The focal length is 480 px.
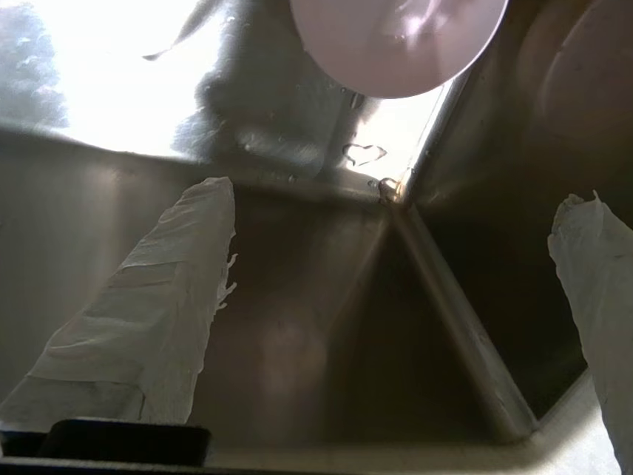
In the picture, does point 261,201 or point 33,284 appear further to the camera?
point 261,201

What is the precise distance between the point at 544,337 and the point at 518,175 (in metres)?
0.093

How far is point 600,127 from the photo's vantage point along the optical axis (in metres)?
0.223

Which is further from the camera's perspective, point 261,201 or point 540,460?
point 261,201

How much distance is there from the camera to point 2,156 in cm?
29.5

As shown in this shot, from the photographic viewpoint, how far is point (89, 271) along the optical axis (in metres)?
0.259

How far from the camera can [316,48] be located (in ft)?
0.948

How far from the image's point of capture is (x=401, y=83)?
29.3 centimetres

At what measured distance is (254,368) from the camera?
24.2 centimetres

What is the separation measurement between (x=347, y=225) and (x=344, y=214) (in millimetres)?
12

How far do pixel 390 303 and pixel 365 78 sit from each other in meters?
0.142

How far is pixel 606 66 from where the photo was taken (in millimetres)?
222

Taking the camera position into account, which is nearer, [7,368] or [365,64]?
[7,368]

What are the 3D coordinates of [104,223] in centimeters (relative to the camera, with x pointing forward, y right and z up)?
(28.4, -12.2, 0.8)

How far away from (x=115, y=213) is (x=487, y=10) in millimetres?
251

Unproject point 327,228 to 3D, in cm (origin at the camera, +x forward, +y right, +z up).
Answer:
(33.9, 0.9, 0.6)

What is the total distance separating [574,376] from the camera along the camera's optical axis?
222 millimetres

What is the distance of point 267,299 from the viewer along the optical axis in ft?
0.909

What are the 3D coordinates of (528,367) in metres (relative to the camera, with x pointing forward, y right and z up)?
(0.247, 0.113, -0.069)

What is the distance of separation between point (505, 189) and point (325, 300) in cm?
12.8

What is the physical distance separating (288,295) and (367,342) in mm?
54
